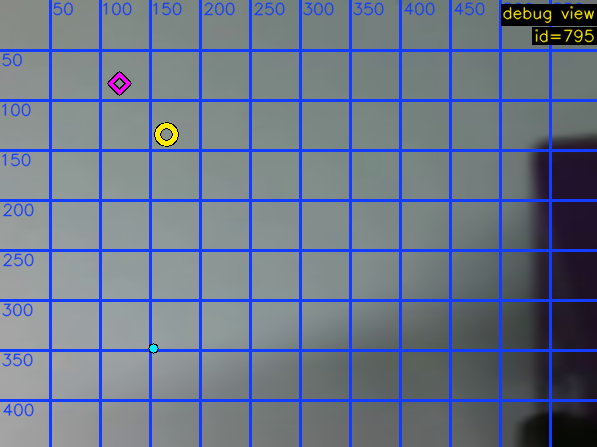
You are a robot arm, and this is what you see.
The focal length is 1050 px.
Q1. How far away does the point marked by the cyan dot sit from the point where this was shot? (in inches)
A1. 5.3in, roughly.

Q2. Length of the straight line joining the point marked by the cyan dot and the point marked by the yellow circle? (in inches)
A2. It comes to 1.1in.

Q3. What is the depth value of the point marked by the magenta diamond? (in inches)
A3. The depth is 5.1in.

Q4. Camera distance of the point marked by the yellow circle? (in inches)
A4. The camera is 5.2in from the point marked by the yellow circle.

